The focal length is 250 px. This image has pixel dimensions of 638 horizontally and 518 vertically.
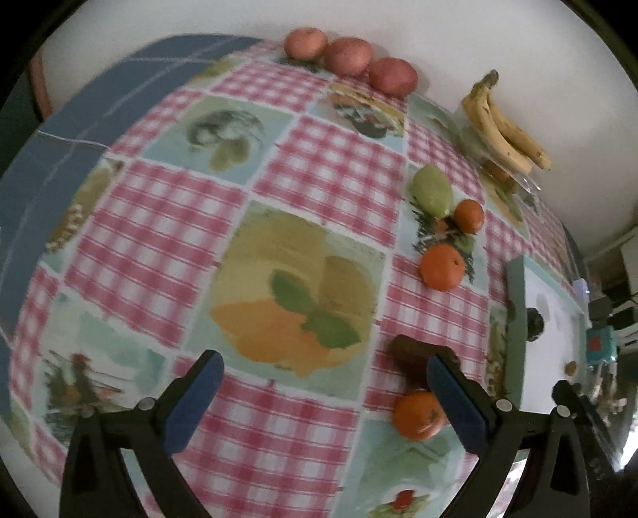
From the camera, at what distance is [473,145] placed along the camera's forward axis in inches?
10.61

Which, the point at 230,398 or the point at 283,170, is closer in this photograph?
the point at 230,398

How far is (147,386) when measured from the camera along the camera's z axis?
0.113 metres

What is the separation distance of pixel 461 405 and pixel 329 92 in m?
0.345

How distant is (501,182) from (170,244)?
46.4 cm

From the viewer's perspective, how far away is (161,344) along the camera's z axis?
0.410 feet

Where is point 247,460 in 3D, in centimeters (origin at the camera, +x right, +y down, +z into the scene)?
(-4.7, 11.2, 11.6)

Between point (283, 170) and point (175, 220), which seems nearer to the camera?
point (175, 220)

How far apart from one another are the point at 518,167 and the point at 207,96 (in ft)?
1.455

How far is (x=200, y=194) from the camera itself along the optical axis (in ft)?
0.535

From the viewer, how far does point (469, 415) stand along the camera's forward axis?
66mm

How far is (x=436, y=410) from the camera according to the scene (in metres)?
0.131

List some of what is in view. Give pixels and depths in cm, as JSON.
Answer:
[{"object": "dark fruit", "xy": [412, 355], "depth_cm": 15.1}, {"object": "checked cloth", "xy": [152, 247], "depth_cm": 14.1}]

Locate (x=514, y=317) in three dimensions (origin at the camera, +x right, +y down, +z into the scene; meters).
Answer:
(0.206, 0.041, 0.203)

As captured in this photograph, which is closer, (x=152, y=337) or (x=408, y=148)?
(x=152, y=337)

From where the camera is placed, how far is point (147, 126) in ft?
0.551

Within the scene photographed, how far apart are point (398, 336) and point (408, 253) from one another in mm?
74

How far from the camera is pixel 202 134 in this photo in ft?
0.594
